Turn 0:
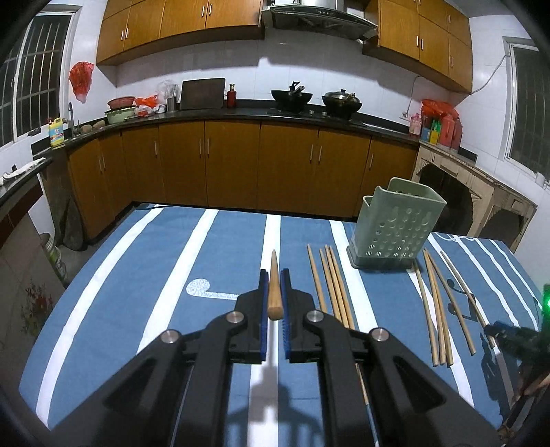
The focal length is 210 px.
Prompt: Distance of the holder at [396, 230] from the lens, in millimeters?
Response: about 283 mm

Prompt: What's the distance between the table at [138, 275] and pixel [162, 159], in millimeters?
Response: about 1415 mm

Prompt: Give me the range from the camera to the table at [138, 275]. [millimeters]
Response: about 264 mm

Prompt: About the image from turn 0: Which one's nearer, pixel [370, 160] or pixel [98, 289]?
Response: pixel [98, 289]

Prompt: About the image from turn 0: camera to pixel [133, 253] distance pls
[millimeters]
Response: about 301 mm

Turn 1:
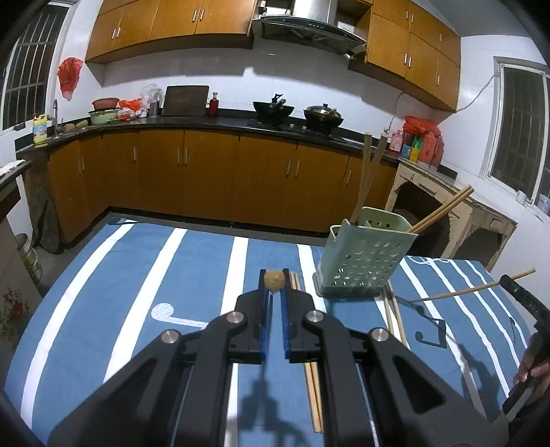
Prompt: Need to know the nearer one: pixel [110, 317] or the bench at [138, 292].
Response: pixel [110, 317]

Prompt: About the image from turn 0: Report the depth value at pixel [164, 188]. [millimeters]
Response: about 1525 mm

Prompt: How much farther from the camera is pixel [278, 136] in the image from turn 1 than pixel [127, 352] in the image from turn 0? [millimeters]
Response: 1117 mm

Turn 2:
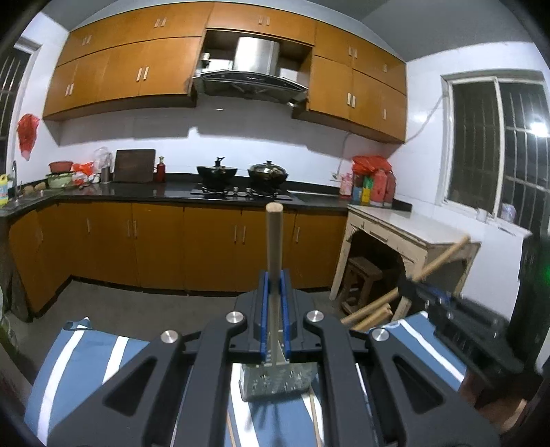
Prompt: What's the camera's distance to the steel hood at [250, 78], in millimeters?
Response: about 1232 mm

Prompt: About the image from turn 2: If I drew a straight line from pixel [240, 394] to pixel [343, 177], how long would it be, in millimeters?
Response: about 2062 mm

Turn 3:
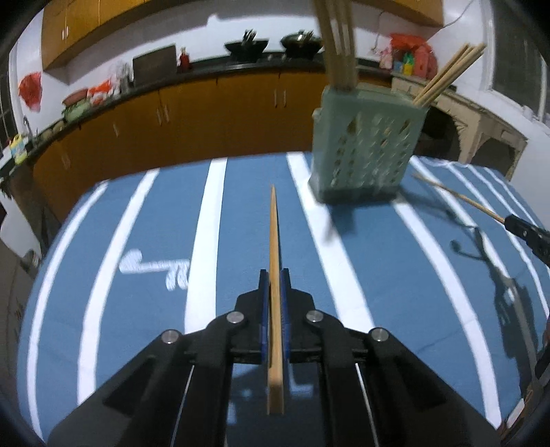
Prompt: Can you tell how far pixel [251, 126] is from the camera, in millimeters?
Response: about 1273 mm

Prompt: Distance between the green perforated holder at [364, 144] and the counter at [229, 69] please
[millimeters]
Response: about 1190 mm

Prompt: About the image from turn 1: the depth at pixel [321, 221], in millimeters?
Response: about 1625 mm

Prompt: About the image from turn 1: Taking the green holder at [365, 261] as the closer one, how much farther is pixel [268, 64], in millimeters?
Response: about 1168 mm

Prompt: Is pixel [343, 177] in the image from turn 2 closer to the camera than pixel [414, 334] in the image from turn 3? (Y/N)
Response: N

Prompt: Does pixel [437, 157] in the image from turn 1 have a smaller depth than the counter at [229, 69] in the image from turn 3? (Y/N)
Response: N

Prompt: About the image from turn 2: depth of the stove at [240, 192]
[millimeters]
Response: about 1504 mm

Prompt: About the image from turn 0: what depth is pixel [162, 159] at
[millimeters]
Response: about 1385 mm

